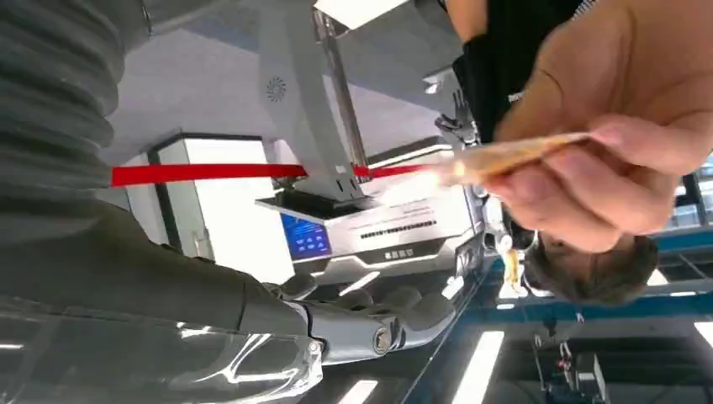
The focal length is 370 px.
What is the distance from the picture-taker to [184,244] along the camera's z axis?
129.91 inches

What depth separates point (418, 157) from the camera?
296.54 inches

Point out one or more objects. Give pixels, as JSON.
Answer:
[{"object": "card", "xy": [504, 156]}]

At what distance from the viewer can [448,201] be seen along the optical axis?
823.1cm
